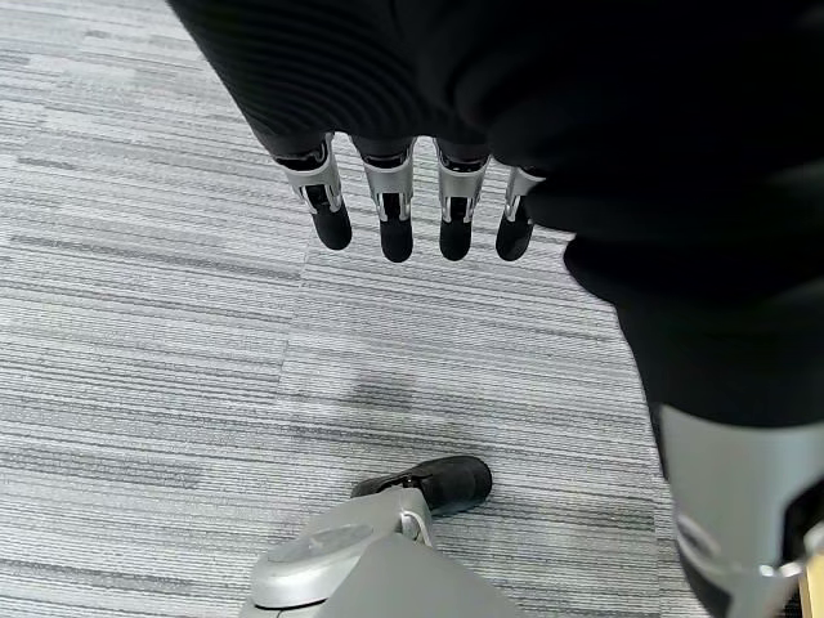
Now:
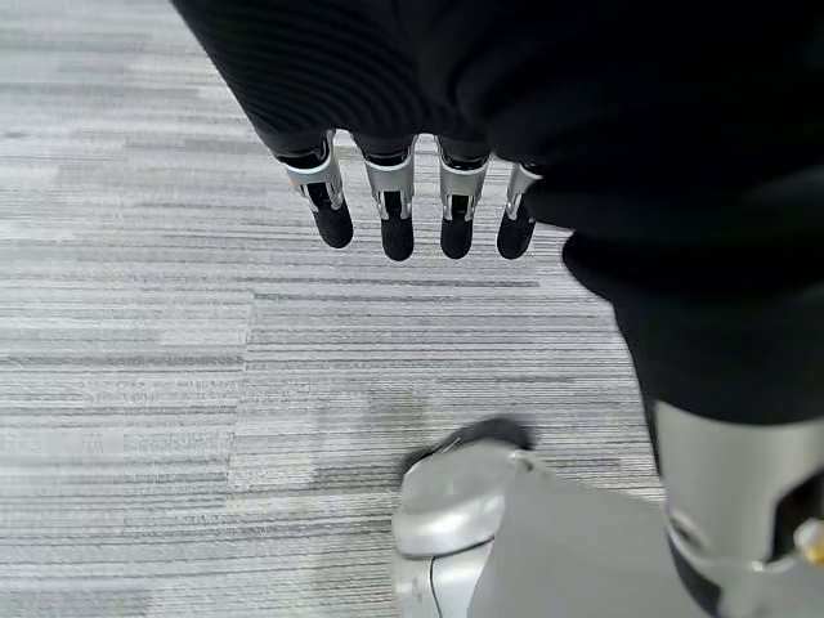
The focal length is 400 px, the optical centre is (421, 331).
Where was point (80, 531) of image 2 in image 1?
[141, 409]
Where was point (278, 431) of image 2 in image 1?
[328, 347]
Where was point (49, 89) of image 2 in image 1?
out of view
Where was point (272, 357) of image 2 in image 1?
[327, 278]
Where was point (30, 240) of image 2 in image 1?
[105, 135]
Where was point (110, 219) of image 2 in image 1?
[183, 126]
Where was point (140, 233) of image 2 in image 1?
[211, 144]
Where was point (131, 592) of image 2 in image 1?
[185, 469]
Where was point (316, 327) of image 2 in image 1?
[370, 257]
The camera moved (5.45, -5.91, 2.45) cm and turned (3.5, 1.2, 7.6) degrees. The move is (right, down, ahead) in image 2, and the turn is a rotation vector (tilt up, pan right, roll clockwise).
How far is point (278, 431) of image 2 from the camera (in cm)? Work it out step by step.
In image 1: (328, 347)
Lens distortion: small
Corrected for the turn = (328, 347) rotated by (-3.5, -1.2, -7.6) degrees = (323, 385)
Shift in y = 385 - 431 = -46 px
Pixels from centre = 385 - 331 = 54 px
Depth = (focal length * move down - pixels from centre * move ahead) / shift = (400 * (-5.91) - 54 * 2.45) / (-46) = (-2364 - 132.3) / (-46) = -2496.3 / (-46) = 54.3 cm
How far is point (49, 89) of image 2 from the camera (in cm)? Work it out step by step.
In image 1: out of view, so can't triangulate
Estimated depth ≈ 71.0 cm
